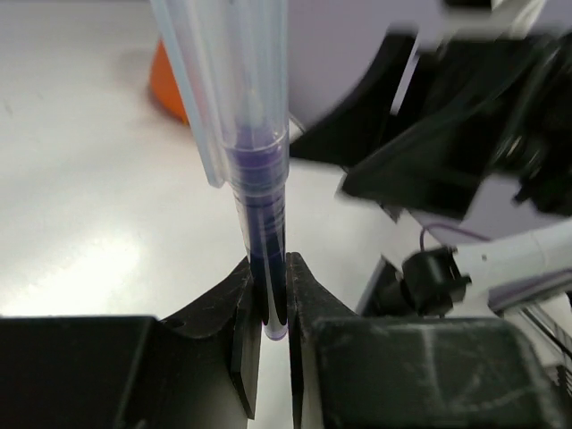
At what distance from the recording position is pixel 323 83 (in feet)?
2.439

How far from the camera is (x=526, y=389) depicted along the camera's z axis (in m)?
0.030

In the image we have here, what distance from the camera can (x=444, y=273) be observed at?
469 mm

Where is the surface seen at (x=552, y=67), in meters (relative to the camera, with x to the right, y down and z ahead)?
(0.126, -0.073, 0.166)

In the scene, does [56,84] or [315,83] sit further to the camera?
[315,83]

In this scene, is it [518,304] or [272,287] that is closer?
[272,287]

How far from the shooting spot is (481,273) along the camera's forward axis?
1.492 feet

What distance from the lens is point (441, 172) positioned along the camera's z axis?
17.9 cm

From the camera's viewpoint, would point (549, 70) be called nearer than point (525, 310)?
Yes

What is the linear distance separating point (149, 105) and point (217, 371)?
1.844ft

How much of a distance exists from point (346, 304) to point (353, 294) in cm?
2.8

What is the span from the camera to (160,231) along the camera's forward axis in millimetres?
432

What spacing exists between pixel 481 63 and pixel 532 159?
2.56 inches

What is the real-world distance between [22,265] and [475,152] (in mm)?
389

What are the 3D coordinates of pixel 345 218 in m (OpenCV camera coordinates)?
(0.107, -0.002, 0.661)

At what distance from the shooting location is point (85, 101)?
47.8 centimetres

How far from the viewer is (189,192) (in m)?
0.491

